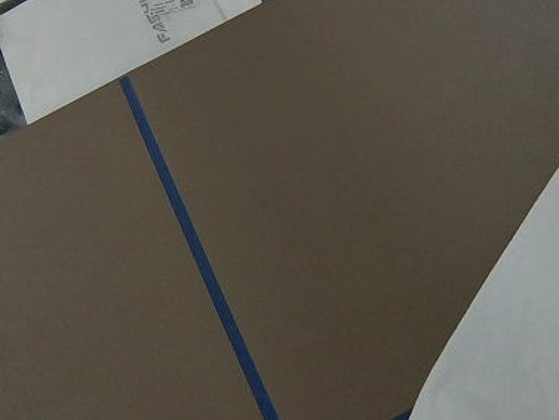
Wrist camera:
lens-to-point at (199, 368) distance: 54.1 cm
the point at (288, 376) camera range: 52.3 cm
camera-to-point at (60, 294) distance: 59.3 cm
